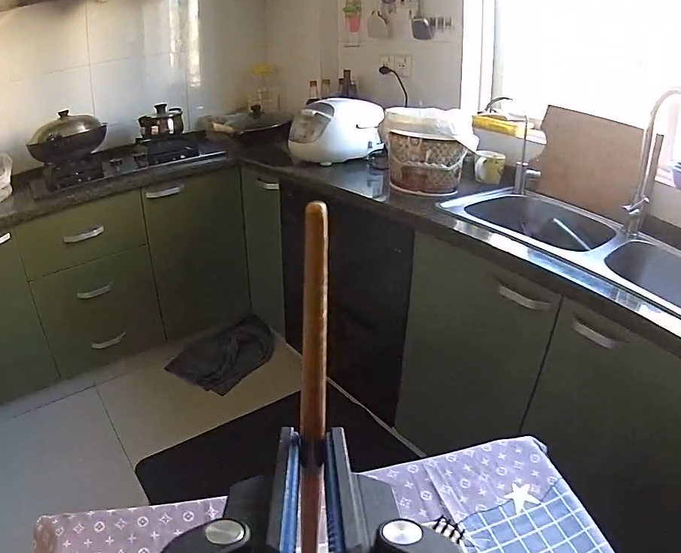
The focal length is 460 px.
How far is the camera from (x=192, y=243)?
1720mm

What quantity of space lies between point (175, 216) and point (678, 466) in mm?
1696

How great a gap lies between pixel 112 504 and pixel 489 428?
1.131 m

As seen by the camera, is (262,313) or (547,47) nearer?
(547,47)

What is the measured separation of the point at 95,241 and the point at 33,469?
0.846 meters

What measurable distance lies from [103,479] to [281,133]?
1.496 m

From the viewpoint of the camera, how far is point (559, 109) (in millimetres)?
1264

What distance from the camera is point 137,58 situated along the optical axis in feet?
5.826

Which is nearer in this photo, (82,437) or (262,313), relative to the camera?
(82,437)

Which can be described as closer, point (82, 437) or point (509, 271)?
point (509, 271)

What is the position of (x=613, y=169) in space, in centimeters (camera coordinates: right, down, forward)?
(77.2, -32.1, 112.0)

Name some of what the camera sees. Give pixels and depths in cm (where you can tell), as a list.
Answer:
- double sink [613, 249]: 93.4 cm
- brown chopstick [315, 327]
- stove [118, 162]: 153.9 cm

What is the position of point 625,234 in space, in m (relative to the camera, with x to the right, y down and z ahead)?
(0.744, -0.130, 1.038)

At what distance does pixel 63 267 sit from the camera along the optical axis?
55.53 inches

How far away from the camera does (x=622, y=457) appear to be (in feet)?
2.463

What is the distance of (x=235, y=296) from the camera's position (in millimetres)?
1961

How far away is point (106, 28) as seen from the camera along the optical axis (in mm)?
1629

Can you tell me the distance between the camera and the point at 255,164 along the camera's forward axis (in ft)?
5.326
